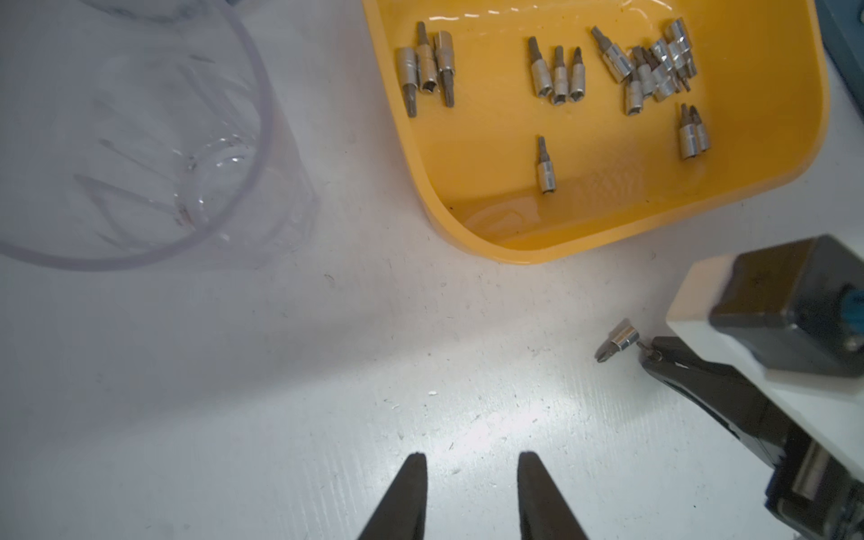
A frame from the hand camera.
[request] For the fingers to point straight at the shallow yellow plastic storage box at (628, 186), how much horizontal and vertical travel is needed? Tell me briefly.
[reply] Roughly 0.133 m right and 0.046 m up.
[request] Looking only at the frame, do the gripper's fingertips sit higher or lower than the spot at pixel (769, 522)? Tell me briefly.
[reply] In the frame, the gripper's fingertips appear higher than the spot at pixel (769, 522).
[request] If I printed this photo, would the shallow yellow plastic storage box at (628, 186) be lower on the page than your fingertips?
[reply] No.
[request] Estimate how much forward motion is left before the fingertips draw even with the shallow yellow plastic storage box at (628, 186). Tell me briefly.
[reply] 0.163 m ahead.
